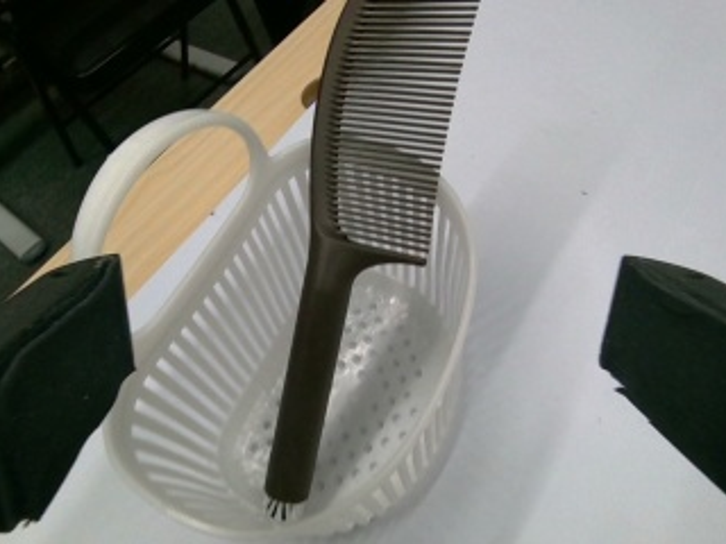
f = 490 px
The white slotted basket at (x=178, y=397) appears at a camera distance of 17 centimetres.
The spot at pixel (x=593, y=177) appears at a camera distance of 28 centimetres.
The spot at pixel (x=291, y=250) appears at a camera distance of 21 centimetres.
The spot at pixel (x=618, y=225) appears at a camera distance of 26 centimetres.
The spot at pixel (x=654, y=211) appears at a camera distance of 27 centimetres.
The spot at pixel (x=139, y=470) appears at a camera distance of 14 centimetres.
